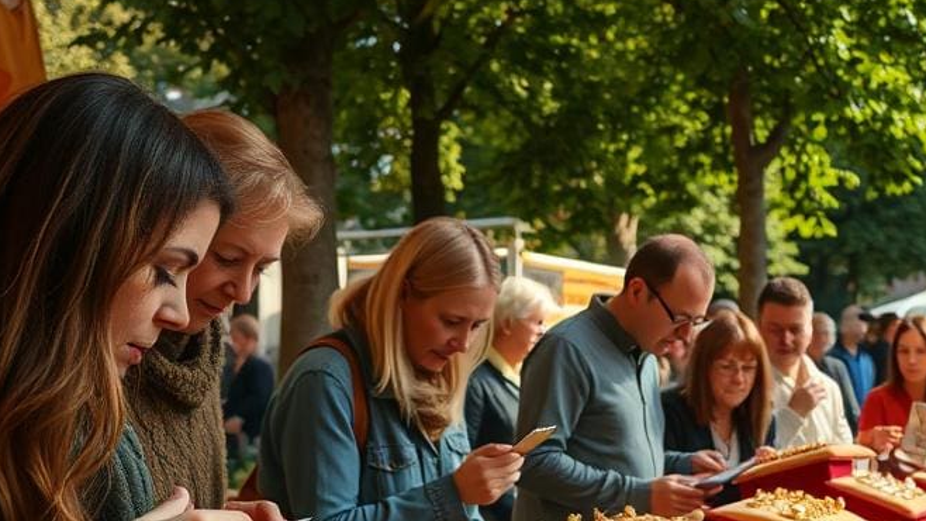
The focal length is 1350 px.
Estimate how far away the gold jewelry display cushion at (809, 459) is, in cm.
355.5
